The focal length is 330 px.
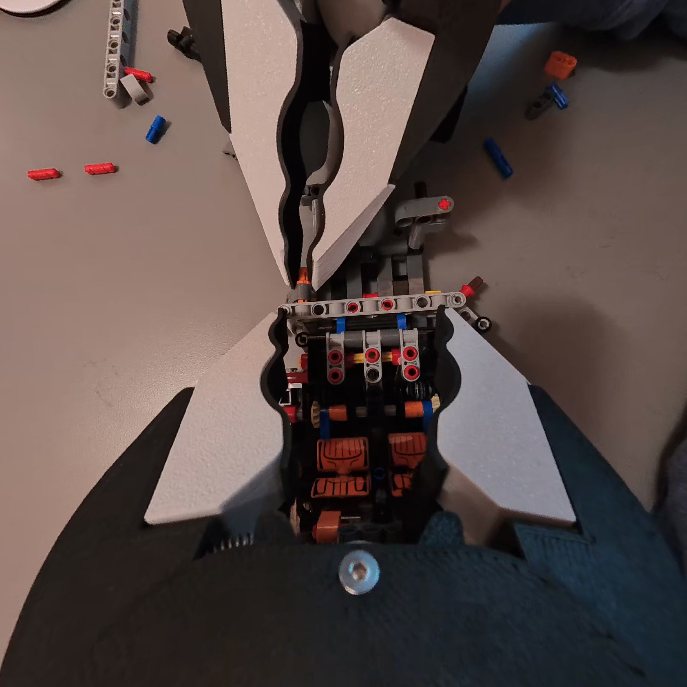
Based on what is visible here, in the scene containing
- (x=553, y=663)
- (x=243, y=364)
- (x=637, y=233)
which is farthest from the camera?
(x=637, y=233)

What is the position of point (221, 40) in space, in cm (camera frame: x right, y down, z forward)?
(-3.7, -9.3, 10.4)

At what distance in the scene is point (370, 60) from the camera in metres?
0.10

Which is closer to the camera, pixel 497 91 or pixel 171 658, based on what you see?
pixel 171 658

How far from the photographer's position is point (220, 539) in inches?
2.53

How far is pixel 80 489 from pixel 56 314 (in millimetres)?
93

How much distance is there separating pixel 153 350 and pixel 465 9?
189mm

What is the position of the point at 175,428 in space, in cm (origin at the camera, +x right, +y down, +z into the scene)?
(-3.9, 2.0, 8.0)

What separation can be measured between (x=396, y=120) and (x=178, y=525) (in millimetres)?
121

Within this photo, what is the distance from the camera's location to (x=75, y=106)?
20.6cm

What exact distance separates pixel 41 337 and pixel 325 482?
6.84 inches

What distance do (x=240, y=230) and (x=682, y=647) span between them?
20.8 centimetres

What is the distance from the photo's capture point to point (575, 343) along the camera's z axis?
16.7 cm

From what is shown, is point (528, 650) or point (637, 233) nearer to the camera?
point (528, 650)

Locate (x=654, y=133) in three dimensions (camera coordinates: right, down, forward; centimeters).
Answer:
(18.1, -12.2, 18.0)

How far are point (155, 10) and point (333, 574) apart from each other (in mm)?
314

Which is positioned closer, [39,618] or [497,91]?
[39,618]

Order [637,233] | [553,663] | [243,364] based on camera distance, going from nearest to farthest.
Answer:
[553,663], [243,364], [637,233]

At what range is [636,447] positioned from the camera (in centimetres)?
15.8

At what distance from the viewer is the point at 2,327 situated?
0.19m

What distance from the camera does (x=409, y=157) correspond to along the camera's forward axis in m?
0.11

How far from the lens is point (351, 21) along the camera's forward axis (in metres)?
0.11

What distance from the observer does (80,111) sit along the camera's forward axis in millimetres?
206
